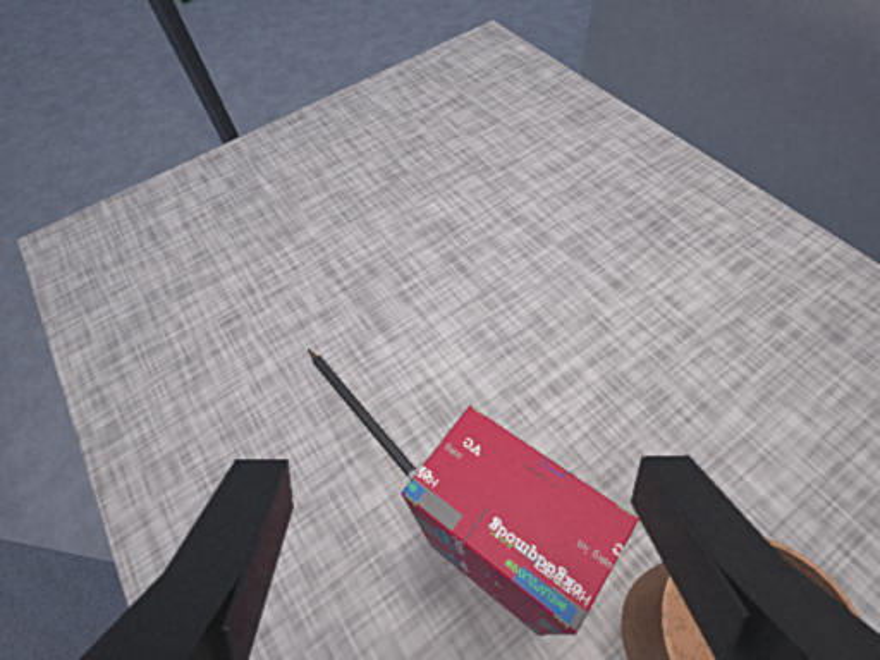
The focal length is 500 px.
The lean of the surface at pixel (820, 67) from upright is 0 deg.
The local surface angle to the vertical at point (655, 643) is 1 deg.
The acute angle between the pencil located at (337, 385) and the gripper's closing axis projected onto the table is 51 deg.
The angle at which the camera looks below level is 58 deg.
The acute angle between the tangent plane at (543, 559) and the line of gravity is 90 deg.
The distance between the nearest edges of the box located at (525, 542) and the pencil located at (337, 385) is 0.8 inches.
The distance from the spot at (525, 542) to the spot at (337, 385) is 7.7 inches.
